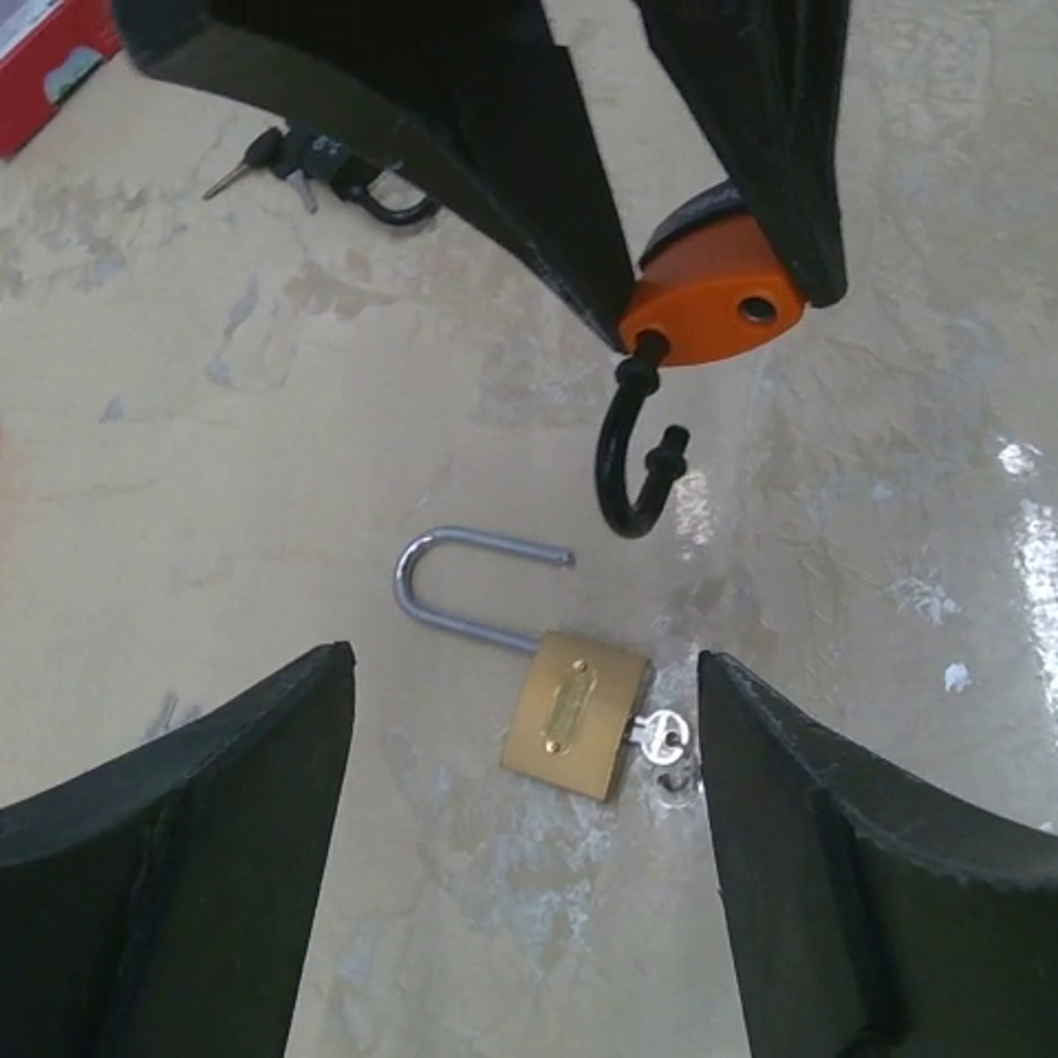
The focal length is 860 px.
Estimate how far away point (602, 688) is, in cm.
33.0
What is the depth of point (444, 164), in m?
0.159
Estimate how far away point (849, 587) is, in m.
0.331
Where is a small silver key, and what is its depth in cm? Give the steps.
Location: (660, 739)
Edge pixels: (659, 710), (659, 765)
Size in pixels = 765 − 710 = 55 px
Real size ≈ 2.0 cm
Depth = focal length × real size ÷ size in pixels = 860 × 2.0 ÷ 55 = 31.3 cm
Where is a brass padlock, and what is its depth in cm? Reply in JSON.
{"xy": [574, 713], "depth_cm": 33.0}
